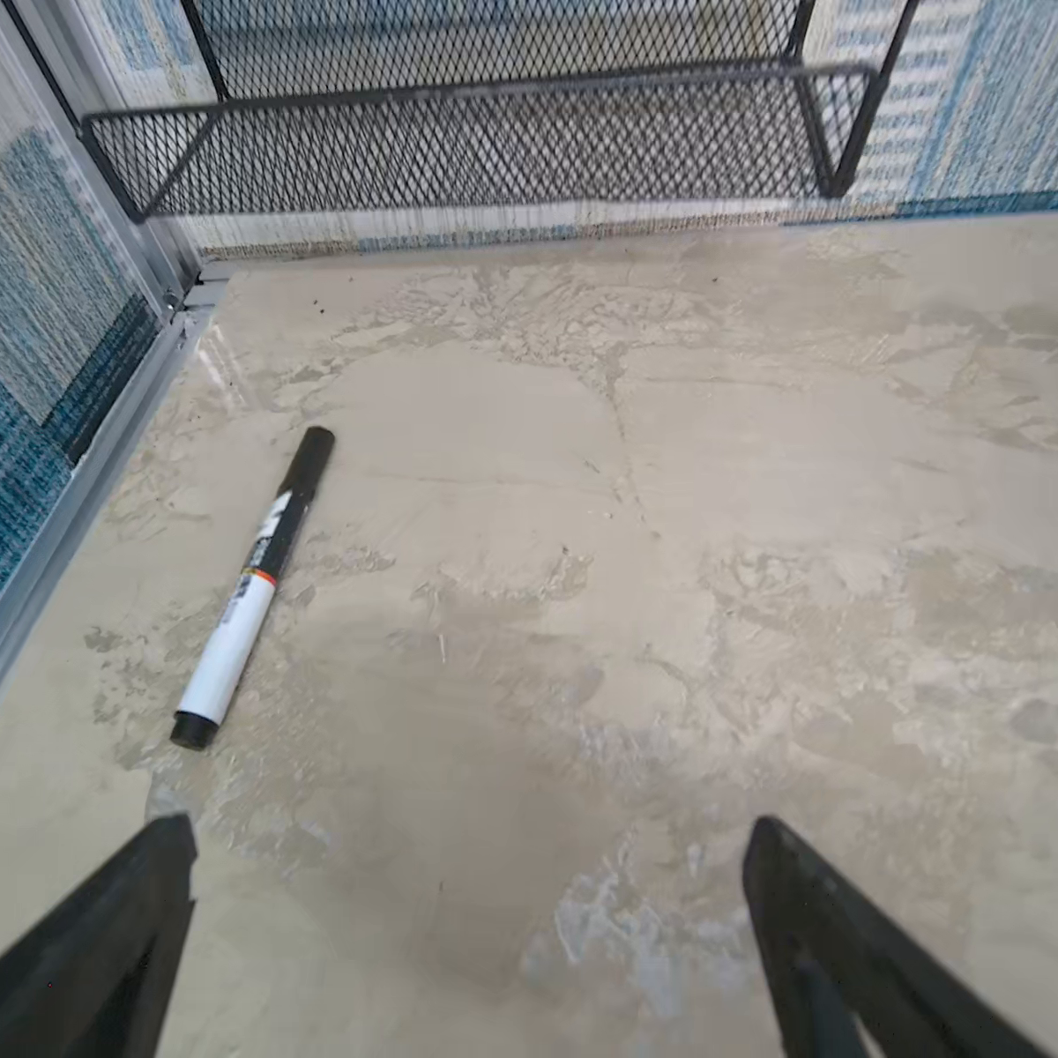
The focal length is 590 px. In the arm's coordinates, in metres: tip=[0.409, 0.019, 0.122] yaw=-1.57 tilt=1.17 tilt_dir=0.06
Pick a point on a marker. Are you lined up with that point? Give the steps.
Marker: pixel (250, 587)
Going straight down, the gripper lands at: (501, 941)
Gap right in the picture ≈ -0.095 m
Gap up in the picture ≈ 0.112 m
Picture right, in the arm's axes = (cos(yaw), sin(yaw)) = (cos(-1.57), sin(-1.57)) = (0.001, -1.000)
Picture up, in the arm's axes = (-sin(yaw), cos(yaw)) = (1.000, 0.001)
Move = gap right × picture right + gap up × picture up = -0.095 × (0.001, -1.000) + 0.112 × (1.000, 0.001) = (0.112, 0.095) m
Target = tip + move = (0.409, 0.019) + (0.112, 0.095) = (0.521, 0.114) m
Distance to move = √(0.112² + 0.095²) = 0.147 m
Lined up (within 0.02 m)? 0.147 ≥ 0.02, so no
